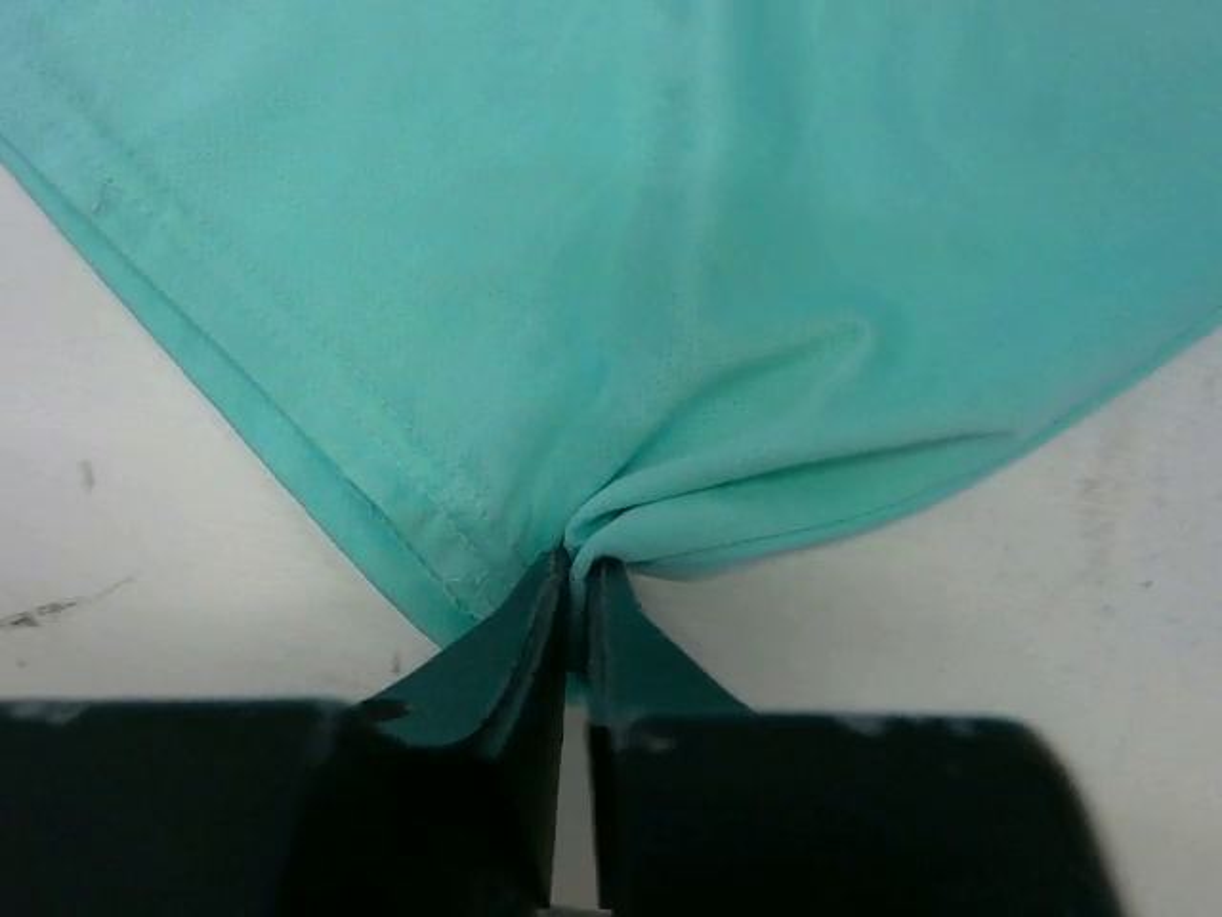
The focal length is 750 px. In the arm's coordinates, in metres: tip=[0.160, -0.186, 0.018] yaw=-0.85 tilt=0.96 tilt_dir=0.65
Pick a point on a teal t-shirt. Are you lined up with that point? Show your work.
Teal t-shirt: pixel (663, 285)
Spot straight below the gripper: (580, 552)
Error right in the picture ≈ 0.015 m
Error up in the picture ≈ 0.053 m
Picture right, in the arm's axes = (cos(yaw), sin(yaw)) = (cos(-0.85), sin(-0.85)) = (0.660, -0.751)
Picture up, in the arm's axes = (-sin(yaw), cos(yaw)) = (0.751, 0.660)
Move = error right × picture right + error up × picture up = 0.015 × (0.660, -0.751) + 0.053 × (0.751, 0.660) = (0.050, 0.024) m
Target = tip + move = (0.160, -0.186) + (0.050, 0.024) = (0.210, -0.162) m
Distance to move = √(0.050² + 0.024²) = 0.055 m
Lined up (within 0.02 m)? 0.055 ≥ 0.02, so no
